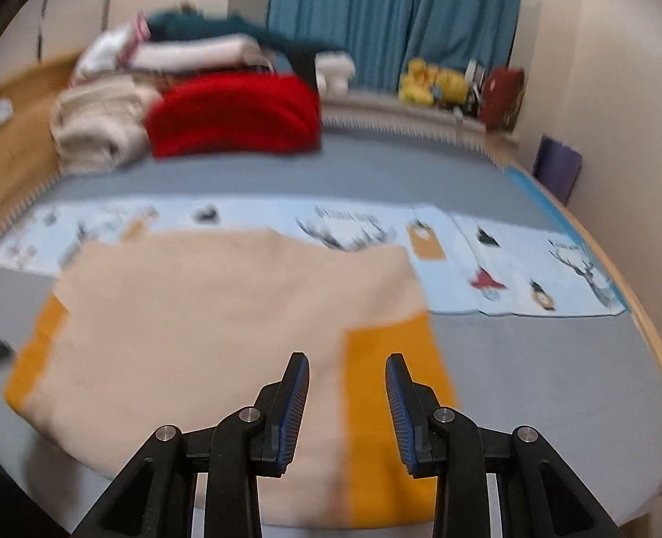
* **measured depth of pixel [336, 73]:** 108.0 cm
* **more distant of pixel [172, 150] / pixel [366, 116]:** pixel [366, 116]
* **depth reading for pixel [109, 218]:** 54.1 cm
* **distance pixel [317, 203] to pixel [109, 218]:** 52.5 cm
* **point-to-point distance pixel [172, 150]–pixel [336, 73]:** 79.3 cm
